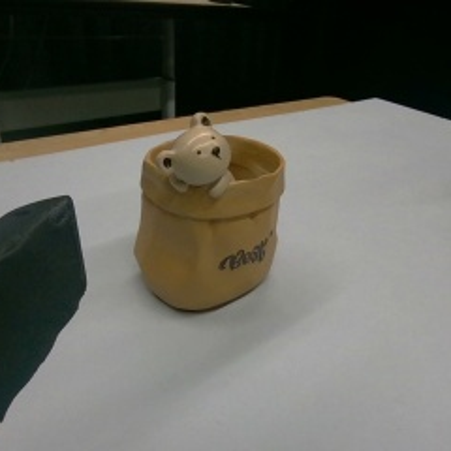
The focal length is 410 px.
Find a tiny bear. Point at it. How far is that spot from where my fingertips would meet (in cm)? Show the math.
Where the fingertips would meet: at (288, 232), depth ~ 11.2 cm
Tiny bear: at (196, 156), depth ~ 17.7 cm
Ahead = object depth - fingertip depth = 17.7 - 11.2 = 6.5 cm
Right of the fingertips ~ -3.4 cm
Down from the fingertips ~ -3.2 cm
Total distance = sqrt(ahead**2 + right**2 + down**2) = sqrt(6.5**2 + (-3.4)**2 + (-3.2)**2) = 8.0 cm
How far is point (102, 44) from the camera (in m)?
1.837
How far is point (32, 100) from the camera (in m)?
1.601
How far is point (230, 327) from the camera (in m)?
0.221
